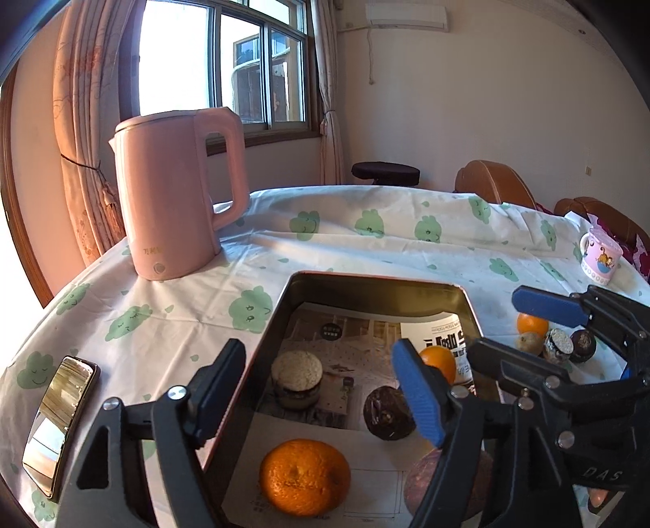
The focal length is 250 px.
[request] The surface at (400, 222) — depth?
[reply] about 35.2cm
[request] between the surface at (451, 226) and the surface at (376, 432) which is further from camera
[reply] the surface at (451, 226)
[request] How far away from the viewer does the surface at (503, 128) sit?
[reply] about 151.6cm
[request] I need to know which of the surface at (382, 470) and the surface at (351, 244) is farther from the camera.
[reply] the surface at (351, 244)
[request] How far apart are the surface at (382, 470) and the surface at (503, 128) in real space, point to point?
[reply] about 267.5cm
[request] Report the depth value at the surface at (183, 172).
[reply] about 24.7cm
